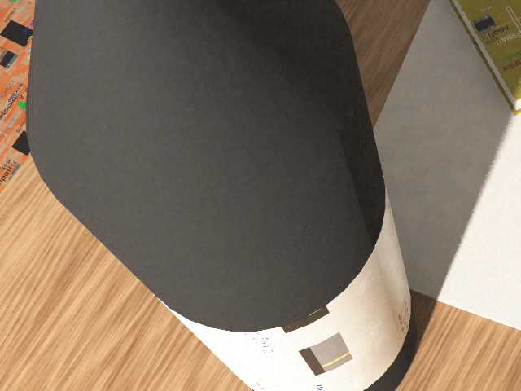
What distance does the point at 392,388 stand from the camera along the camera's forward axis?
41.9cm

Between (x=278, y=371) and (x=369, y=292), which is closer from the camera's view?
(x=369, y=292)

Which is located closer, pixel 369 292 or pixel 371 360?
pixel 369 292

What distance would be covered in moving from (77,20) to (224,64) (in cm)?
3.2

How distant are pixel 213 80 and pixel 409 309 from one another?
218 mm

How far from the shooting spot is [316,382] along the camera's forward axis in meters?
0.353

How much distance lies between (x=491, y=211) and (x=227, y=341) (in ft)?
0.641

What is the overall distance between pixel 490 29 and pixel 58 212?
25.0 cm

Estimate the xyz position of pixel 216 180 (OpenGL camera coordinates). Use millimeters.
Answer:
(-10, 3, -208)

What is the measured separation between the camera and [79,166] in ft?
0.703

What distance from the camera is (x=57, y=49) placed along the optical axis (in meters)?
0.195

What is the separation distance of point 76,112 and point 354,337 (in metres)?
0.159

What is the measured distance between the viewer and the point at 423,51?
494 mm

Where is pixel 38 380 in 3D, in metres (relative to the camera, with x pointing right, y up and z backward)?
(-0.113, -0.094, -0.468)

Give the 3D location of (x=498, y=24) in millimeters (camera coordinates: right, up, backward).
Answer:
(122, 88, -473)

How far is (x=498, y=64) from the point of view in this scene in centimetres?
46.3

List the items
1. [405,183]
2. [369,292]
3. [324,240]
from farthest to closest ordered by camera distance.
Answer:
[405,183], [369,292], [324,240]

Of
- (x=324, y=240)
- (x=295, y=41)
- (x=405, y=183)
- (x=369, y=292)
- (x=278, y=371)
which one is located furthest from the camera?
(x=405, y=183)

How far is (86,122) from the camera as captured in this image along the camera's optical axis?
203 millimetres

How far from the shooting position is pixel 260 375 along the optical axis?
34.6 centimetres

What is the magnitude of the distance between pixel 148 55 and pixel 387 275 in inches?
6.20

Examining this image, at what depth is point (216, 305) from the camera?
0.264 meters
